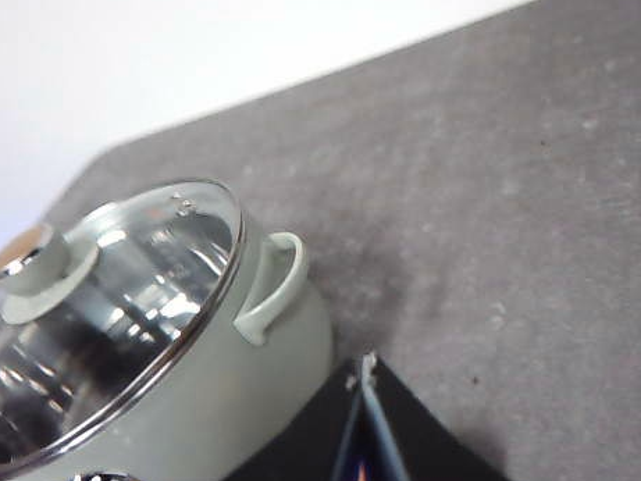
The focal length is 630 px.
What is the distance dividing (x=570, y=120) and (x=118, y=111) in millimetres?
762

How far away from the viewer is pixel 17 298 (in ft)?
1.280

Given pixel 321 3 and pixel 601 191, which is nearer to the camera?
pixel 601 191

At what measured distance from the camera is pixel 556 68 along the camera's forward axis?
0.588 meters

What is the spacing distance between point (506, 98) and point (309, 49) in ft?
1.148

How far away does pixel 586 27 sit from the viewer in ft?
2.024

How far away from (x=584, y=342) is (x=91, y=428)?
27.8cm

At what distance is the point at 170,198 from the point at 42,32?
2.167 feet

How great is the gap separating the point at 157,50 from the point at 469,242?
0.641m

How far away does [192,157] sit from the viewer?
2.941ft

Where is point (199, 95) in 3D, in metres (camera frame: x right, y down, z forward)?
(-0.184, -0.222, 0.981)

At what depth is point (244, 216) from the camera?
40.0 centimetres

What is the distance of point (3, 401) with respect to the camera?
0.455 metres

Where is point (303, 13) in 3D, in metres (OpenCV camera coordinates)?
(-0.021, -0.296, 0.827)

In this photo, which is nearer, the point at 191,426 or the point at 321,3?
the point at 191,426

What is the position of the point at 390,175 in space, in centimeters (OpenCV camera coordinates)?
(6.8, -6.3, 60.7)

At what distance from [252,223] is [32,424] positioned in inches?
8.85

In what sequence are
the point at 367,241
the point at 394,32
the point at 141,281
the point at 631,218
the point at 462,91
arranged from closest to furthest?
the point at 631,218, the point at 141,281, the point at 367,241, the point at 462,91, the point at 394,32

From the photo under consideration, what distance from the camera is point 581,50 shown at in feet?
1.930

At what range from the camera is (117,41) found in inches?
37.39

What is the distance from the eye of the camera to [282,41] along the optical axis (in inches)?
34.13

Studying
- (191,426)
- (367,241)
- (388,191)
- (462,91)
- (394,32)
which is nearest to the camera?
(191,426)
